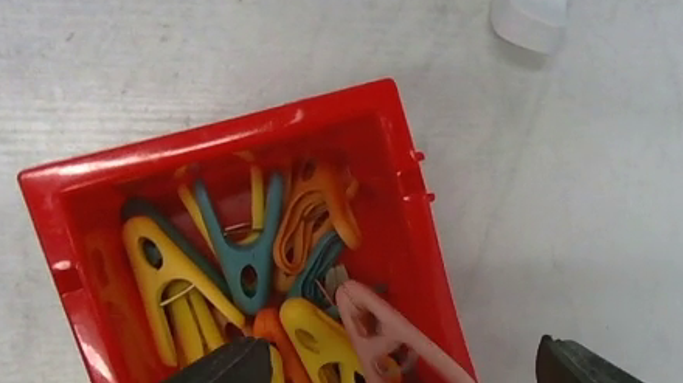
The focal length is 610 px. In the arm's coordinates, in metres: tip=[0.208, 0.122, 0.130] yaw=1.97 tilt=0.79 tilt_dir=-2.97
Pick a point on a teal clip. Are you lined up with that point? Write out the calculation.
Teal clip: at (246, 264)
Where the gripper would land if lowered straight down: (342, 289)
Gap right in the picture ≈ -0.037 m
Gap up in the picture ≈ 0.010 m
Picture right, in the arm's axes = (cos(yaw), sin(yaw)) = (cos(1.97), sin(1.97)) = (-0.389, 0.921)
Picture up, in the arm's axes = (-sin(yaw), cos(yaw)) = (-0.921, -0.389)
Move = gap right × picture right + gap up × picture up = -0.037 × (-0.389, 0.921) + 0.010 × (-0.921, -0.389) = (0.005, -0.038) m
Goal = tip + move = (0.208, 0.122) + (0.005, -0.038) = (0.213, 0.084) m
Distance to move = √(0.005² + (-0.038)²) = 0.038 m
Lined up (within 0.02 m)? 0.038 ≥ 0.02, so no
